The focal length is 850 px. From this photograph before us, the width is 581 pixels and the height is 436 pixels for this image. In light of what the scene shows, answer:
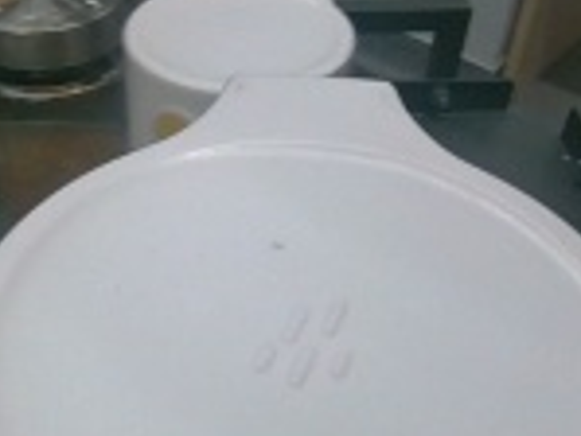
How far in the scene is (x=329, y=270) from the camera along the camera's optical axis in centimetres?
8.4

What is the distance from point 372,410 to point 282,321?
0.040 ft

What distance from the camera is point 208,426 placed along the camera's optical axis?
69mm

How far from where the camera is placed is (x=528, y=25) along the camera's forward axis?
5.623ft

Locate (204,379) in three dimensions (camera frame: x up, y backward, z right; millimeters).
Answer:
(-14, -73, -8)

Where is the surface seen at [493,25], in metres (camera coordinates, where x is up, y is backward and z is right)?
(0.365, -1.734, 0.383)

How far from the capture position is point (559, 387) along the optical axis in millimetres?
76

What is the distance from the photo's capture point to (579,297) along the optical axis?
0.09 metres

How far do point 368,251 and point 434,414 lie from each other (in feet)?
0.07

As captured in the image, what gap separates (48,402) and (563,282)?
0.05m

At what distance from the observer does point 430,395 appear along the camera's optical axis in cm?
7.4

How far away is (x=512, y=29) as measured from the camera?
172.0 centimetres

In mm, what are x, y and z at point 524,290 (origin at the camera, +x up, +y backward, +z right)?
(-7, -85, 22)

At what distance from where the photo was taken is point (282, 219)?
89 millimetres

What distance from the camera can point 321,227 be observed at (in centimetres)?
8.8

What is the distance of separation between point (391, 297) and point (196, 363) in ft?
0.07
